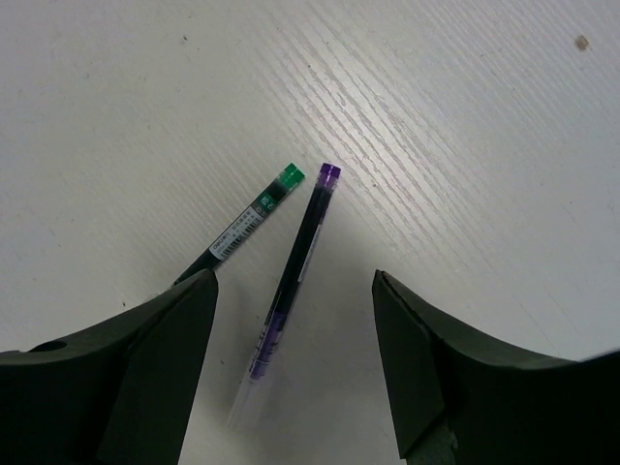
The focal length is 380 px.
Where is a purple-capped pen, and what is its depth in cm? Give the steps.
Position in the image: (248, 402)
Endpoints: (239, 429), (332, 164)
Span in the image = sqrt((332 - 239)**2 + (429 - 164)**2) = 281 px
Physical span ~ 14.6 cm
Distance from the camera = focal length * physical span / span in the image = 380 * 14.6 / 281 = 19.7 cm
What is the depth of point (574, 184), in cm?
17.8
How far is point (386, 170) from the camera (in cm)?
18.3
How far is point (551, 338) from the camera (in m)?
0.18
